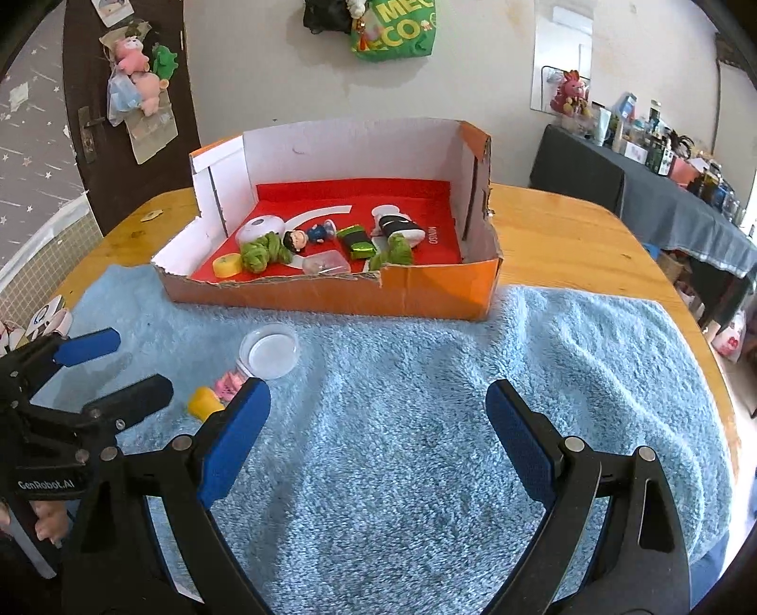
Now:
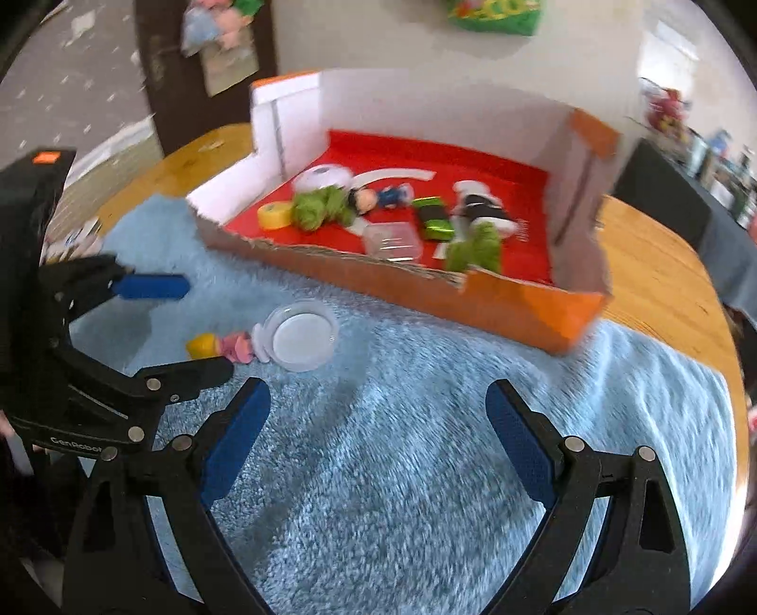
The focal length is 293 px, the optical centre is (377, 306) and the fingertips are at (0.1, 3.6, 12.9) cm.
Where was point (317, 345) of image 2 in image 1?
[284, 356]
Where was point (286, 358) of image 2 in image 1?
[262, 371]
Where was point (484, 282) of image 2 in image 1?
[397, 273]
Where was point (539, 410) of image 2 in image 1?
[470, 363]
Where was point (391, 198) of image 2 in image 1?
[319, 234]
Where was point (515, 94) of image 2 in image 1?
[410, 122]
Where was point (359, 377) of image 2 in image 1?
[322, 371]
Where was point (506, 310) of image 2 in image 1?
[423, 293]
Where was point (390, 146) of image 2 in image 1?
[311, 190]
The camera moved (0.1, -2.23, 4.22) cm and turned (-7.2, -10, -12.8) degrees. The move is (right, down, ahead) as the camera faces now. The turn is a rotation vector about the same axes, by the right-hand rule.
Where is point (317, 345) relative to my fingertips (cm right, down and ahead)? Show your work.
Same point in image 1: (284, 356)
Lens distortion: small
Corrected for the turn = (284, 356) rotated by (7.2, 10, 12.8) degrees = (334, 303)
Parallax in y = 303 - 345 = -42 px
Pixels from centre = 303 - 306 = -3 px
Depth = (focal length · move down - pixels from centre · move ahead) / parallax = (293 · (-2.23) - (-3) · 4.22) / (-42) = (-653.39 - (-12.66)) / (-42) = -640.73 / (-42) = 15.3 cm
Right of the camera = (x - centre x) · depth / focal length = (317 - 377) · 15.3 / 293 = -3.1 cm
Down from the camera = (y - centre y) · depth / focal length = (345 - 306) · 15.3 / 293 = 2.0 cm
Offset = (right, down, depth) - fingertips = (-3.1, 2.0, 15.3) - (0.1, 3.6, 12.9) = (-3.2, -1.6, 2.4) cm
Between the fingers? no
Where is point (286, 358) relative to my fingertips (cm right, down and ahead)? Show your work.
Same point in image 1: (262, 371)
Lens distortion: small
Corrected for the turn = (262, 371) rotated by (7.2, 10, 12.8) degrees = (312, 311)
Parallax in y = 311 - 358 = -47 px
Pixels from centre = 311 - 306 = 5 px
Depth = (focal length · move down - pixels from centre · move ahead) / parallax = (293 · (-2.23) - 5 · 4.22) / (-47) = (-653.39 - 21.1) / (-47) = -674.49 / (-47) = 14.4 cm
Right of the camera ≈ -4.7 cm
Down from the camera ≈ 2.6 cm
Offset = (right, down, depth) - fingertips = (-4.7, 2.6, 14.4) - (0.1, 3.6, 12.9) = (-4.8, -1.0, 1.5) cm
Between the fingers? no
